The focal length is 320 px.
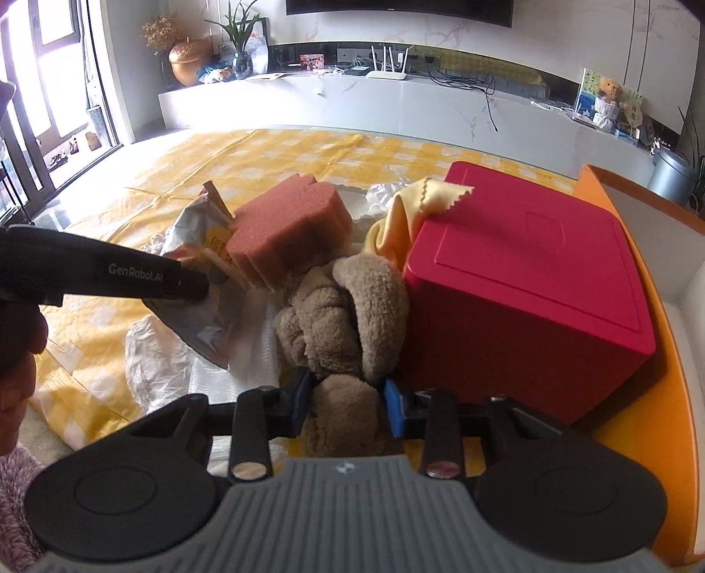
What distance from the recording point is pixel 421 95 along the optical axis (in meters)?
1.346

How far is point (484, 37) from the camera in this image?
1.179 metres

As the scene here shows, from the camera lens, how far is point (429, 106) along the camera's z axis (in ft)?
4.488

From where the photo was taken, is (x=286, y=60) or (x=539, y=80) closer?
(x=539, y=80)

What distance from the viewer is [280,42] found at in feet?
5.060

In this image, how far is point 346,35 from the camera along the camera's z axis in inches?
55.84

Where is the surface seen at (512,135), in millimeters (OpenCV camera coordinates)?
(793, -780, 1307)

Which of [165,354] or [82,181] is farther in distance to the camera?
[82,181]

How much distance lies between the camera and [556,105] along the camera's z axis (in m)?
1.258

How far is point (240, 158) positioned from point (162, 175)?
0.482 feet

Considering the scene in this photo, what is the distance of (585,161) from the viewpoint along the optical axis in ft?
4.006

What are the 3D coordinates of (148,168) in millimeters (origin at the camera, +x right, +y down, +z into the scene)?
(-380, -247, 513)

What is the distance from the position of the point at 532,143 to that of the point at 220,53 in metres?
1.981

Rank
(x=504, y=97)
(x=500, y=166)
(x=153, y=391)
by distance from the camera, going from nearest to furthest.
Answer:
(x=153, y=391) < (x=500, y=166) < (x=504, y=97)

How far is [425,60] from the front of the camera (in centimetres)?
139.4

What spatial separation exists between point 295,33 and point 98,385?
2.064 m

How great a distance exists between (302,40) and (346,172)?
5.700 feet

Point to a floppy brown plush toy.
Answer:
(348, 309)
